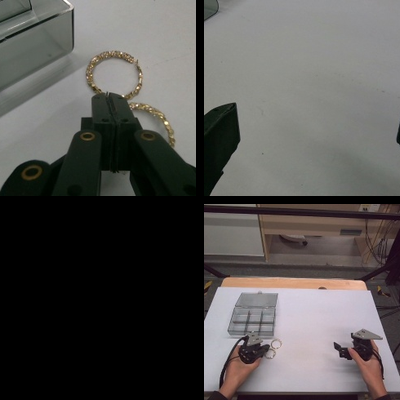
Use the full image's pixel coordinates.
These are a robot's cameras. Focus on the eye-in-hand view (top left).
1. Find out if the point at <1, 103> is farther than 25 centimetres from the camera
Yes or no?
no
2. Is the camera closer to the point at <88, 77> than to the point at <110, 34>? Yes or no?
yes
3. Farther one, the point at <19, 160> or the point at <139, 131>?
the point at <19, 160>
4. The point at <126, 129> nearer to the lens than the point at <96, 10>? Yes or no?
yes
5. What distance separates the point at <1, 103> from the point at <110, 34>? No need to be exact. Say it as you would aloud.
ten centimetres
6. distance the point at <96, 10> and the point at <126, 129>
No need to be exact. Say it as you would aloud.
fourteen centimetres
